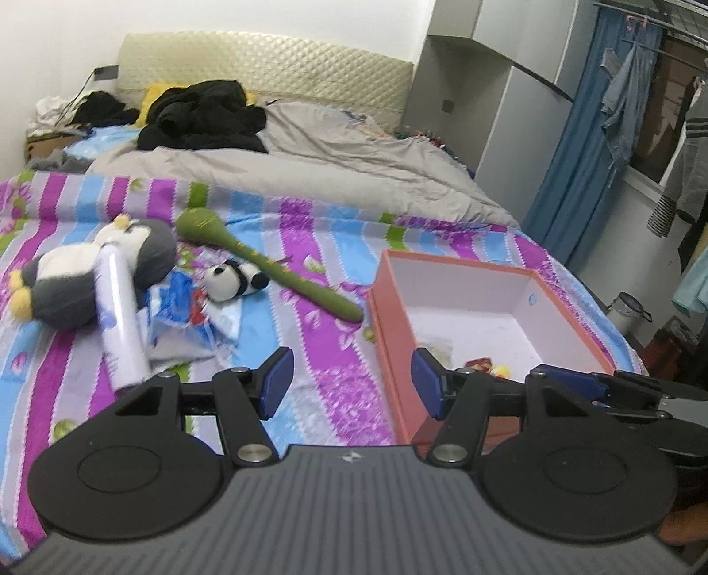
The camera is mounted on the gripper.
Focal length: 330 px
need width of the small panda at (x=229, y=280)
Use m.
roughly 0.062 meters
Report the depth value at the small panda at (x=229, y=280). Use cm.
Its depth is about 50.3 centimeters.
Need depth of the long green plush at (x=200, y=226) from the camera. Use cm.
It's roughly 61.7 centimeters from the lens.
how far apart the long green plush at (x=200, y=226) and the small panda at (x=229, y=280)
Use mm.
Roughly 194 millimeters in a straight line.
